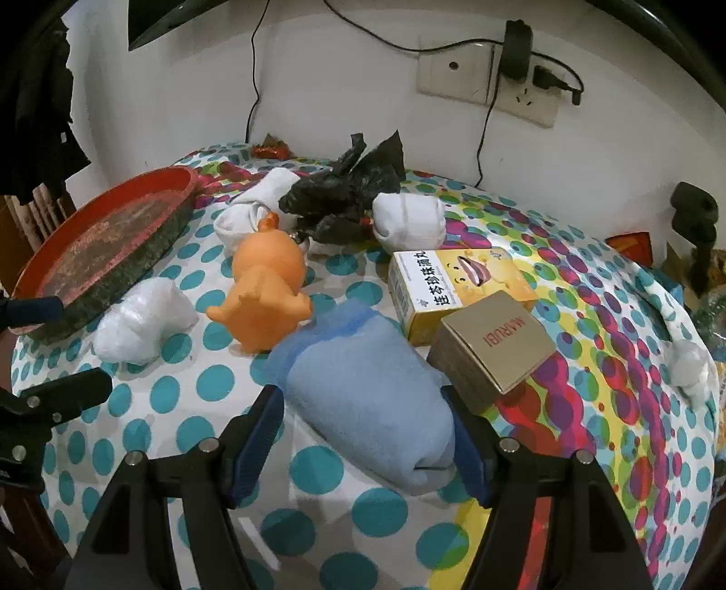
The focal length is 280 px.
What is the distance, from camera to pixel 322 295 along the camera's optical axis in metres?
0.19

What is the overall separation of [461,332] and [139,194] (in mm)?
503

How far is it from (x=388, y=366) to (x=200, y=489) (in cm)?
8.4

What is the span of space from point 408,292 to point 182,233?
0.24 metres

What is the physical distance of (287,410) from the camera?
0.13 meters

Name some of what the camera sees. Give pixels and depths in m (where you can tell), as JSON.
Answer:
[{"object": "rolled light-blue cloth", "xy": [368, 390], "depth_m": 0.105}, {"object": "orange toy", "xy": [266, 295], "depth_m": 0.125}, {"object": "black plastic bag", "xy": [350, 195], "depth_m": 0.156}, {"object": "yellow medicine box", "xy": [449, 291], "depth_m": 0.148}, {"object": "brown carton", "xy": [492, 350], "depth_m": 0.107}, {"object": "wall socket", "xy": [486, 77]}]

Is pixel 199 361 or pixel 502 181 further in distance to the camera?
pixel 502 181

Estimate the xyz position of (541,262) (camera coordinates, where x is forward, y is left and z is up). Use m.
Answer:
(0.220, -0.175, 0.049)

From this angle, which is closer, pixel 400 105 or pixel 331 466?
pixel 331 466

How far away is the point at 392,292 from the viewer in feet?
0.59

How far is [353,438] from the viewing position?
10.3 centimetres

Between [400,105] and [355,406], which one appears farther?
[400,105]

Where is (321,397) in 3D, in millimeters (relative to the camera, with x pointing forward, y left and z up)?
(110, 15, -34)

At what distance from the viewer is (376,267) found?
0.20 meters

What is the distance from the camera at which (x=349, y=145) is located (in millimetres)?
347

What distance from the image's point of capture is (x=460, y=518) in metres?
0.10

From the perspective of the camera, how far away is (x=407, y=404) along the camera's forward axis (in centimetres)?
9.9

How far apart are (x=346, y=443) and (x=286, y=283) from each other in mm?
88
